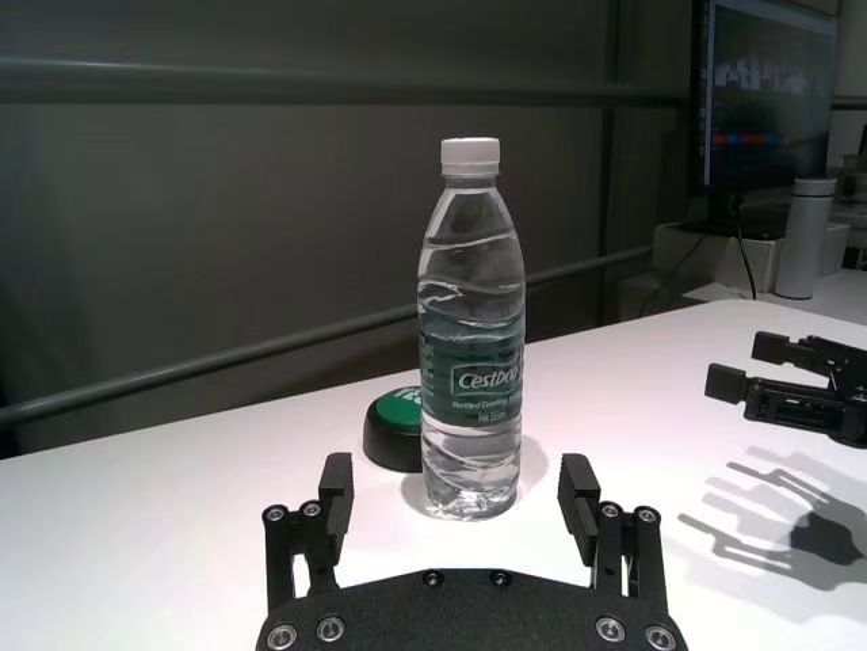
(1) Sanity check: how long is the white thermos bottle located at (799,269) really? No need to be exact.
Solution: 8 in.
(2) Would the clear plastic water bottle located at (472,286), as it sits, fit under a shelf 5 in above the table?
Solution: No.
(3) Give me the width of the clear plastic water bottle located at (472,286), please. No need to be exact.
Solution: 2 in.
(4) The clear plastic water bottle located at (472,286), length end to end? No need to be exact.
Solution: 9 in.
